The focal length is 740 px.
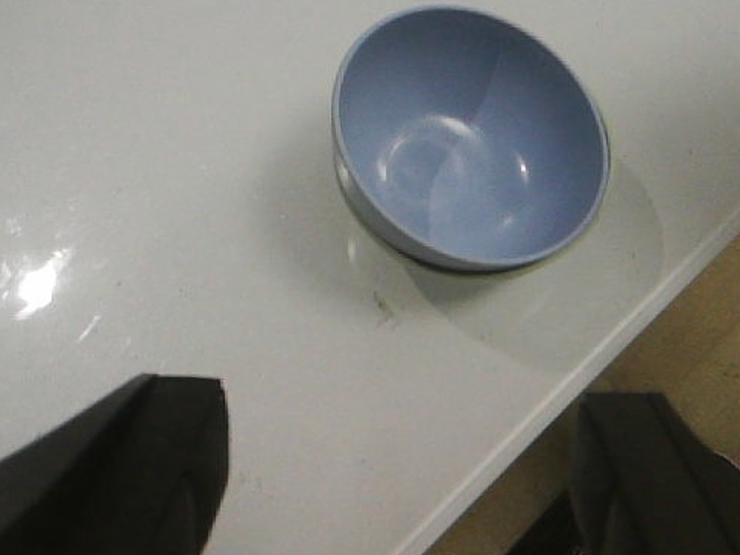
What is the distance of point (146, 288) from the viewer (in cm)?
39.5

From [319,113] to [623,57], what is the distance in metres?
0.182

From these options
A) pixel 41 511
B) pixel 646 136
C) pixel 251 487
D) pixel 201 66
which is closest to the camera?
pixel 41 511

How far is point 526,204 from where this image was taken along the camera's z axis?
38.5 cm

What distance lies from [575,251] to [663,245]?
4.7 cm

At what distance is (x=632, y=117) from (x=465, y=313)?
153 millimetres

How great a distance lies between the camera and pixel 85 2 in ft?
1.504

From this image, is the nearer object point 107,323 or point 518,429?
point 518,429

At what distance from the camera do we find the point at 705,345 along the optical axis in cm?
119.5

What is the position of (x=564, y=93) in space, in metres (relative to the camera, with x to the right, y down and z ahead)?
(0.099, -0.094, 0.376)

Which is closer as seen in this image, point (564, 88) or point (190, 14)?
point (564, 88)

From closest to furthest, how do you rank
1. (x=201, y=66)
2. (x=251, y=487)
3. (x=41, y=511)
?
(x=41, y=511)
(x=251, y=487)
(x=201, y=66)

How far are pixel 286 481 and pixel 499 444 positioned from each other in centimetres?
10.3

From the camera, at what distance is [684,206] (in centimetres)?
39.9

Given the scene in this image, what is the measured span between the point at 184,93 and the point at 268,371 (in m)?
0.172

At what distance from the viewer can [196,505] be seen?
3.83 inches

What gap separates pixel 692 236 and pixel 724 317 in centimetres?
92.1

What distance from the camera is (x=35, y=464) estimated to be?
0.278 feet

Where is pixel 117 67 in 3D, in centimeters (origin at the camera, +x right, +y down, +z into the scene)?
(-14.6, -12.2, 44.2)

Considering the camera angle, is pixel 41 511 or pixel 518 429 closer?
pixel 41 511

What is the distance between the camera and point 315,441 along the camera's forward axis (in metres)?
0.365

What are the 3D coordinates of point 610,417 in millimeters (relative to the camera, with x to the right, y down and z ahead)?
(33, 19, 101)

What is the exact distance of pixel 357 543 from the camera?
1.145ft
